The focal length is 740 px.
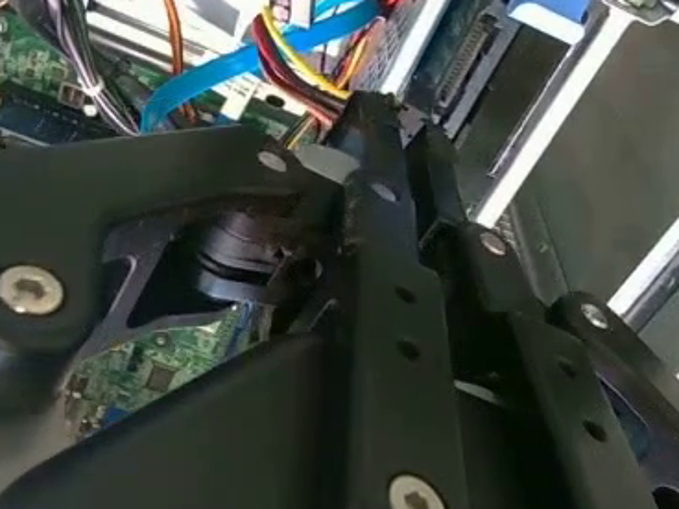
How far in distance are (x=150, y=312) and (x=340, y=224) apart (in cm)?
3.0

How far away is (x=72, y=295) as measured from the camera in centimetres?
7.2

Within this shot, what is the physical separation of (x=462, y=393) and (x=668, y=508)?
0.115 ft

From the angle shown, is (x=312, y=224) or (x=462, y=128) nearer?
(x=312, y=224)

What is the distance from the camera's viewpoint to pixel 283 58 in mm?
165

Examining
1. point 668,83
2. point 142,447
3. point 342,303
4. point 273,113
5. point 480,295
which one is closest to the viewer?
point 142,447

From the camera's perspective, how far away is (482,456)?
0.277 ft

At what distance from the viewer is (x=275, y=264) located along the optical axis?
111mm

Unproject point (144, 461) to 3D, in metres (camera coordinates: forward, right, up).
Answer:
(0.065, -0.017, -0.018)

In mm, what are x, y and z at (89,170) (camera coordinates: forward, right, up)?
(89, -31, 10)

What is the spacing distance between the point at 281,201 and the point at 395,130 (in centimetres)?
4.3

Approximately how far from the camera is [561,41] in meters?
0.17

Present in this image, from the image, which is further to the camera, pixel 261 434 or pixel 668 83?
pixel 668 83

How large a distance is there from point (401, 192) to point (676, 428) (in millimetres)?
54

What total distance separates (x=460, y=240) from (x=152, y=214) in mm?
59

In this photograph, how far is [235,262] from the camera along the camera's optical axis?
0.358 ft

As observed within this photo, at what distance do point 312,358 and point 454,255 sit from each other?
0.05 metres

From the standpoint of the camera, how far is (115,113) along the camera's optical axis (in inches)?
10.57

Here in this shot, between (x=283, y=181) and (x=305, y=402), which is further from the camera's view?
(x=283, y=181)

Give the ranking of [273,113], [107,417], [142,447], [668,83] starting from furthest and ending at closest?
[107,417], [273,113], [668,83], [142,447]

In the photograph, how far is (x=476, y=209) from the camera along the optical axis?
0.646 feet

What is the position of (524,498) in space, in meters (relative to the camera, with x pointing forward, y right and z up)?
(0.081, 0.020, -0.026)

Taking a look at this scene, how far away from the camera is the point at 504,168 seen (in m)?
0.19
